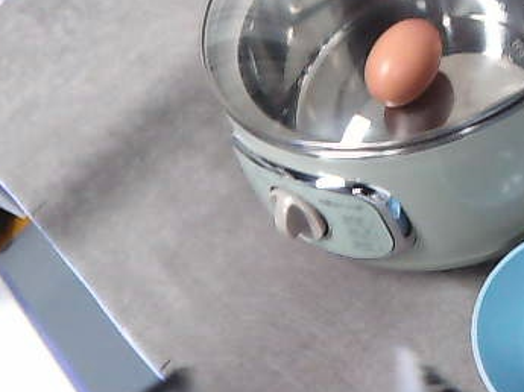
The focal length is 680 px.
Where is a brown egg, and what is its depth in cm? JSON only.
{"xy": [404, 56], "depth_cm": 41.7}
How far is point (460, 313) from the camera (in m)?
0.414
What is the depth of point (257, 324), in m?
0.463
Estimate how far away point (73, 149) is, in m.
0.625
